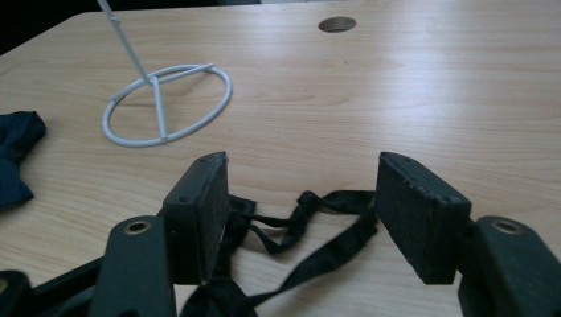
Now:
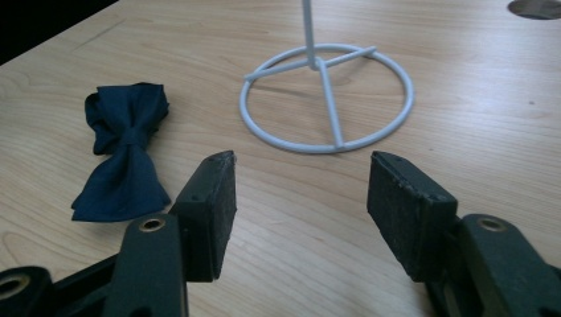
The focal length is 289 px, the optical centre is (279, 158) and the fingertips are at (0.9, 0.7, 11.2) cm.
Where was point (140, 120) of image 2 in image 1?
[9, 139]
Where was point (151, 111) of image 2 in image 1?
[21, 132]
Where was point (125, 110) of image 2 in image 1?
out of view
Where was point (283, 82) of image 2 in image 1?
[141, 99]
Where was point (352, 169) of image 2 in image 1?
[173, 152]
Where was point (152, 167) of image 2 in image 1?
[16, 173]
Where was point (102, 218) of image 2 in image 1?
out of view
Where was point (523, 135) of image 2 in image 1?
[292, 112]
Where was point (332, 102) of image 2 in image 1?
[160, 107]
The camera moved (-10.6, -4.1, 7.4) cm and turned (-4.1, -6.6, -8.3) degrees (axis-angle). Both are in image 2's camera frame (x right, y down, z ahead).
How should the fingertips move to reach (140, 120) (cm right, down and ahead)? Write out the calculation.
In image 1: (9, 139)
Lens distortion: small
With the camera's turn undone = (9, 139) rotated by (4.1, 6.6, 8.3) degrees = (69, 87)
Disparity in x = 69 - 140 = -71 px
Pixels from centre = 69 - 279 = -210 px
Depth = (focal length * move right - pixels from centre * move ahead) / disparity = (289 * (-10.6) - (-210) * 7.4) / (-71) = (-3063.4 - (-1554)) / (-71) = -1509.4 / (-71) = 21.3 cm
Right of the camera = (x - centre x) * depth / focal length = (140 - 279) * 21.3 / 289 = -10.2 cm
Down from the camera = (y - centre y) * depth / focal length = (120 - 158) * 21.3 / 289 = -2.8 cm
From the fingertips = (right, down, depth) - fingertips = (-10.2, -2.8, 21.3) - (0.9, 0.7, 11.2) = (-11.1, -3.5, 10.1) cm
If I closed now, would that point be between the fingertips? no
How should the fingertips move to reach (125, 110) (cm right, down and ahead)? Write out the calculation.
In image 1: out of view, so can't triangulate
Depth ≈ 20.9 cm
Right of the camera ≈ -11.3 cm
Down from the camera ≈ -3.5 cm
From the fingertips = (right, down, depth) - fingertips = (-11.3, -3.5, 20.9) - (0.9, 0.7, 11.2) = (-12.2, -4.2, 9.7) cm
If I closed now, would that point be between the fingertips? no
